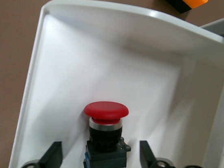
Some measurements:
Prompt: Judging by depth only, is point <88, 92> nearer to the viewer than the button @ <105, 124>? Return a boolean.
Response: false

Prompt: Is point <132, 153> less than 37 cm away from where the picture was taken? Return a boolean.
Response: true

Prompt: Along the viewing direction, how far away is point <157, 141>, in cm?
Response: 17.9

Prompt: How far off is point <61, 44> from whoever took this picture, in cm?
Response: 13.7

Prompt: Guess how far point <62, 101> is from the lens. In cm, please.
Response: 14.3

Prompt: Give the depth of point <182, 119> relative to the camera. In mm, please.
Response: 171

